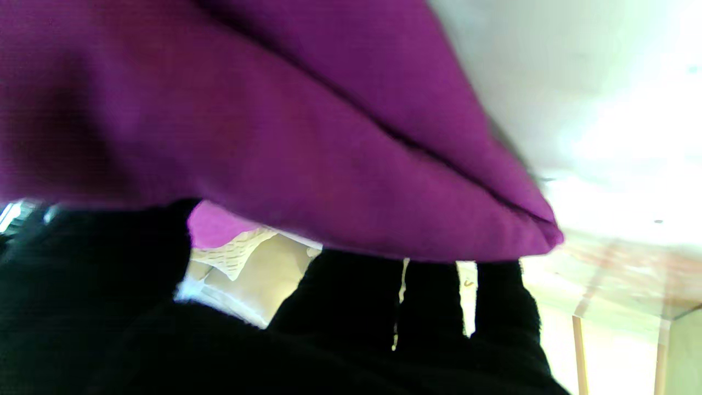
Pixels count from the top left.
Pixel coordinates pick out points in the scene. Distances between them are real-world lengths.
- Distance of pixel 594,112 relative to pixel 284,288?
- 76.6 centimetres
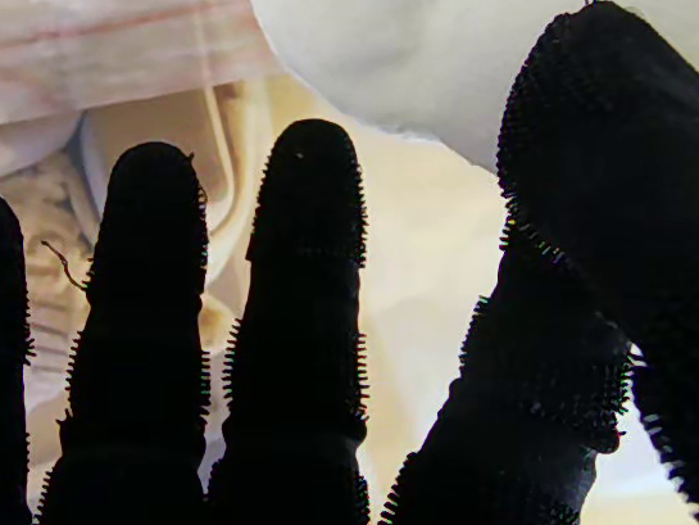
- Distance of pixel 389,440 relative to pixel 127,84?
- 30.8 centimetres
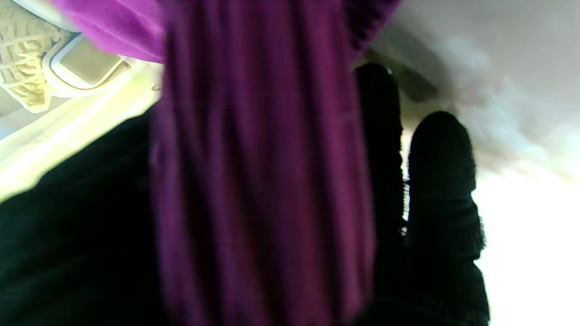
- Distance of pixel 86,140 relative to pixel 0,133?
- 12.9 centimetres
